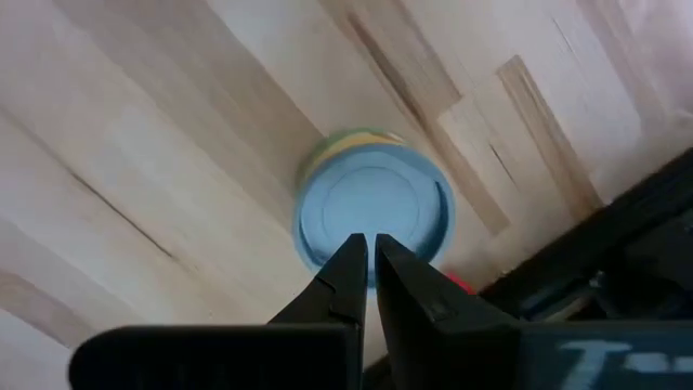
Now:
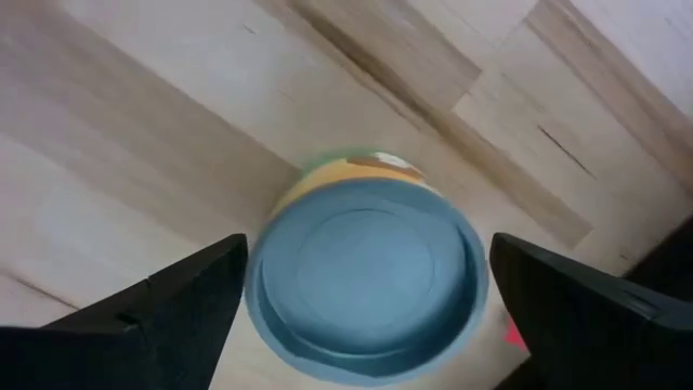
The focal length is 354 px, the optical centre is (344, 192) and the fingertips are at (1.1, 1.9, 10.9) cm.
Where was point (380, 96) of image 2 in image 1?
[391, 97]
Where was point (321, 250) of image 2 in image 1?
[341, 192]
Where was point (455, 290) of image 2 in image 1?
[431, 232]
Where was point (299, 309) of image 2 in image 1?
[322, 238]
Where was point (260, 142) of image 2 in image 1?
[304, 112]
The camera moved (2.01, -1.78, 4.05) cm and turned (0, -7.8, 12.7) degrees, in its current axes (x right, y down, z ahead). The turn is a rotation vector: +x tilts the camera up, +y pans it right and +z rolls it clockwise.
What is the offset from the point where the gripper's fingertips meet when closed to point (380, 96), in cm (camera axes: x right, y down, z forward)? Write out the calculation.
Same point in image 1: (391, 97)
Lens distortion: small
Corrected for the turn = (391, 97) rotated by (0, 7.8, -12.7) degrees = (418, 81)
Shift in x = 418 - 380 = 38 px
Pixels from centre = 418 - 344 = 74 px
Depth = (focal length * move right - pixels from centre * move ahead) / shift = (354 * 2.01 - 74 * 4.05) / 38 = (711.54 - 299.7) / 38 = 411.84 / 38 = 10.8 cm
Right of the camera = (x - centre x) * depth / focal length = (380 - 344) * 10.8 / 354 = 1.1 cm
Down from the camera = (y - centre y) * depth / focal length = (96 - 192) * 10.8 / 354 = -2.9 cm
From the fingertips = (right, down, depth) - fingertips = (1.1, -2.9, 10.8) - (1.1, 1.9, 10.9) = (0.0, -4.8, -0.1) cm
If I closed now, would that point be between the fingertips? no
